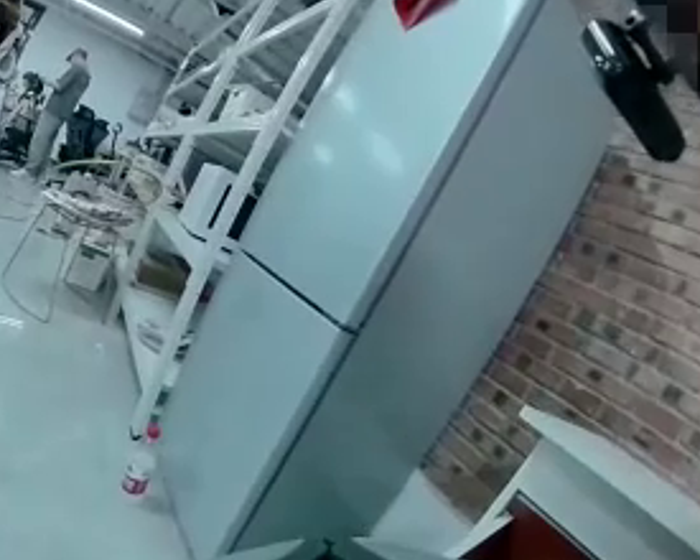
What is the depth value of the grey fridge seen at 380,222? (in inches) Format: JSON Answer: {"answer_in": 25.7}
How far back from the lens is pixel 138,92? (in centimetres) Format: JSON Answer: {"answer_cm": 444.9}
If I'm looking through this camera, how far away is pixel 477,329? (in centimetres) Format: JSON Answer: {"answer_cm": 88.1}
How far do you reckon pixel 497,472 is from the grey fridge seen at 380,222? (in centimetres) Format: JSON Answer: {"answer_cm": 73.5}
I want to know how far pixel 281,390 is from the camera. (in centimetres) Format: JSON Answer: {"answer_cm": 68.2}
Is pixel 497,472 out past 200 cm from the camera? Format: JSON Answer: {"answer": false}
